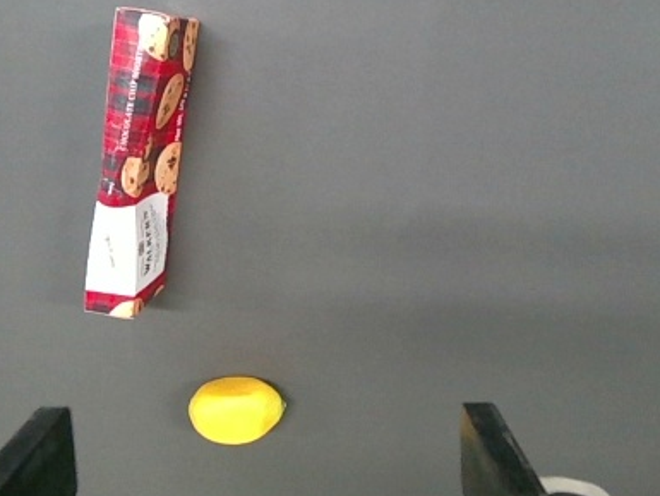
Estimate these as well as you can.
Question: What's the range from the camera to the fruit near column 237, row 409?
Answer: 573 millimetres.

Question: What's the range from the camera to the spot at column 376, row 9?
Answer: 523 millimetres.

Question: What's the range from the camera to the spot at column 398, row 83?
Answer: 542 millimetres.

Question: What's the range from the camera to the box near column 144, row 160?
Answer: 484 millimetres.

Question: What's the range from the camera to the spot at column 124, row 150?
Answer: 467 millimetres.

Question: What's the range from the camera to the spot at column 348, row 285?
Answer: 589 millimetres.

